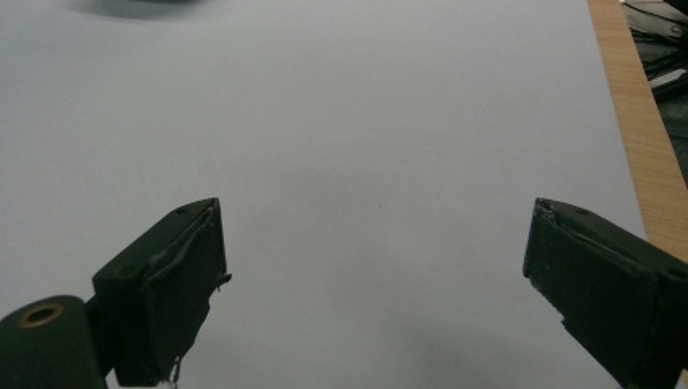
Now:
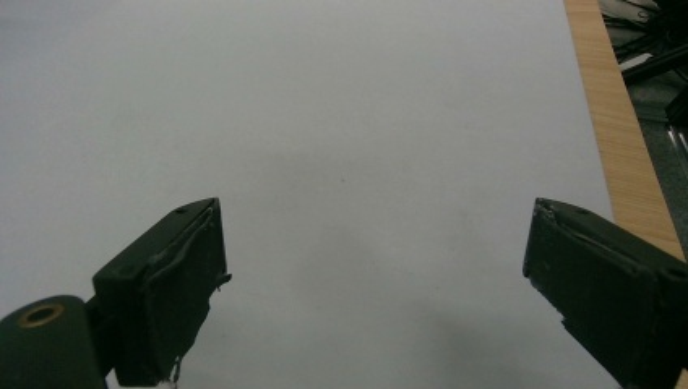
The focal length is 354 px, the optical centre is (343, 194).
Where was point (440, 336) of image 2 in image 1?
[476, 359]
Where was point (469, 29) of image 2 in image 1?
[500, 57]
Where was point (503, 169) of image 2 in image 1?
[536, 196]
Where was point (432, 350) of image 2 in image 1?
[468, 373]
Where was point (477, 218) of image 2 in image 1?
[511, 244]
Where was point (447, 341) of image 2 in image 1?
[483, 364]
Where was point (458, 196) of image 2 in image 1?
[491, 223]
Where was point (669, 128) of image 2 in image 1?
out of view
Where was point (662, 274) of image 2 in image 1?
on the gripper
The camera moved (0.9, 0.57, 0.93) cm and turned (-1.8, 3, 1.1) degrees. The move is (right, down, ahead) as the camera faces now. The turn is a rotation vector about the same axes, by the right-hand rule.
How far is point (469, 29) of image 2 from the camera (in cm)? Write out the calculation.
Match in image 1: (500, 57)
Lens distortion: small
Without the rotation = (500, 57) rotated by (1.8, -3, -1.1) degrees = (477, 44)
Disparity in y = 44 - 29 = 15 px
Pixels from centre = 44 - 194 = -150 px
Depth = (focal length * move down - pixels from centre * move ahead) / disparity = (354 * 0.57 - (-150) * 0.93) / 15 = (201.78 - (-139.5)) / 15 = 341.28 / 15 = 22.8 cm
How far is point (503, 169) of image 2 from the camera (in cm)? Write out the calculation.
Match in image 1: (536, 196)
Lens distortion: small
Without the rotation = (536, 196) rotated by (1.8, -3, -1.1) degrees = (513, 182)
Disparity in y = 182 - 169 = 13 px
Pixels from centre = 182 - 194 = -12 px
Depth = (focal length * move down - pixels from centre * move ahead) / disparity = (354 * 0.57 - (-12) * 0.93) / 13 = (201.78 - (-11.16)) / 13 = 212.94 / 13 = 16.4 cm
